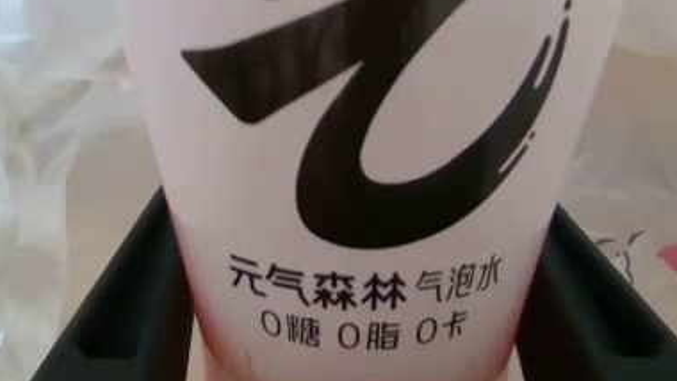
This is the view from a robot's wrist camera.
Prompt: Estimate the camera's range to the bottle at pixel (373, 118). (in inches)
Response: Looks like 2.6 in.

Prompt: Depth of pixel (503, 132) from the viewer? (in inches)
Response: 2.8 in from the camera.

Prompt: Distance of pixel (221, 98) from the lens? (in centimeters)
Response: That's 6.7 cm.

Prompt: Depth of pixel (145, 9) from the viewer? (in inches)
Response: 2.6 in or so.

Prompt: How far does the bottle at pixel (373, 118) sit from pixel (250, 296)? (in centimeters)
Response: It's about 3.2 cm.

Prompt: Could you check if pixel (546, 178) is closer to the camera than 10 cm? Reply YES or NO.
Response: YES.

